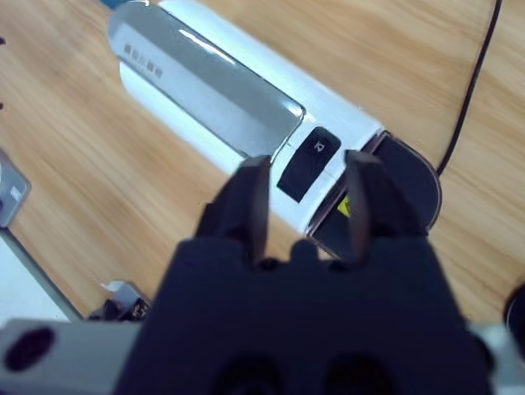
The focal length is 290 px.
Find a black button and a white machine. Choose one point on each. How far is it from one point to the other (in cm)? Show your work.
Black button: at (320, 146), depth ≈ 18.3 cm
White machine: at (223, 91), depth ≈ 19.8 cm
Offset in the image plane ≈ 7.5 cm
Depth offset = 19.8 − 18.3 = 1.5 cm
Straight-line distance = √(offset in the image plane² + depth offset²) = √(7.5² + 1.5²) = 7.6 cm
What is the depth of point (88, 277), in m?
0.473
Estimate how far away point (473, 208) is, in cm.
36.1
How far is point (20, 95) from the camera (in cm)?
52.8
